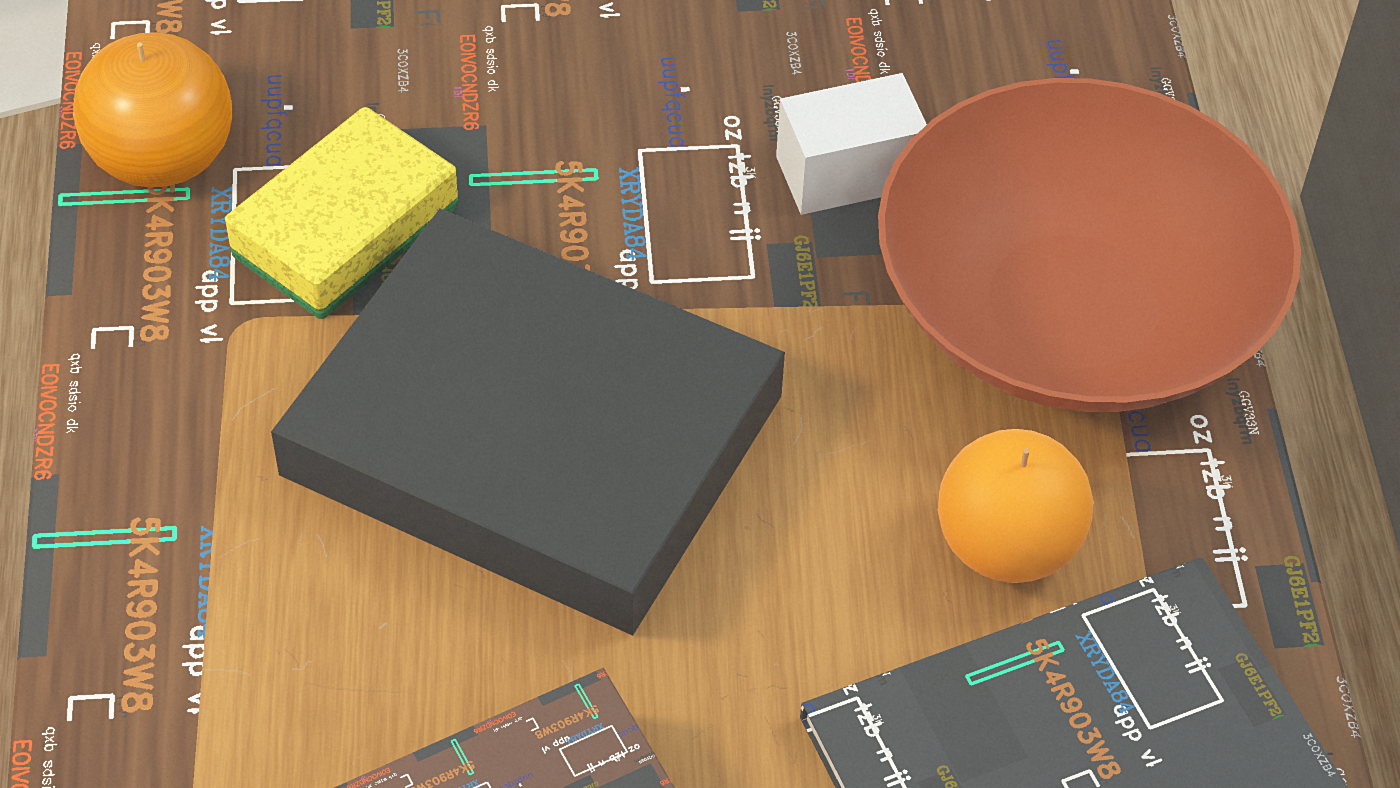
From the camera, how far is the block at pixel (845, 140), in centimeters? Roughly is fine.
Approximately 126cm
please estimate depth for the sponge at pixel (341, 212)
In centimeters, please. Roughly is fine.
Approximately 125cm
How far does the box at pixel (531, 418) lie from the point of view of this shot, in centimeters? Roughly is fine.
Approximately 117cm
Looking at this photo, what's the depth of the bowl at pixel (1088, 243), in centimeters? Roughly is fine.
Approximately 128cm
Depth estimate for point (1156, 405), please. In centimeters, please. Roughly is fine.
Approximately 123cm
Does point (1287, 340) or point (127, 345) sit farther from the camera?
Point (1287, 340)
